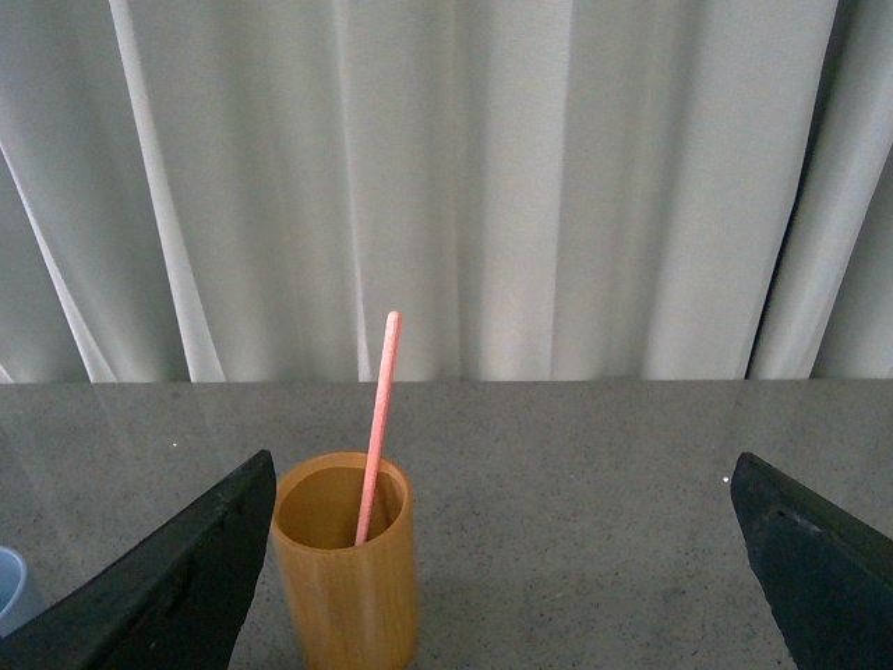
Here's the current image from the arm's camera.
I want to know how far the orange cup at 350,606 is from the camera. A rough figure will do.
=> 12 inches
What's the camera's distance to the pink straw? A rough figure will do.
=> 13 inches
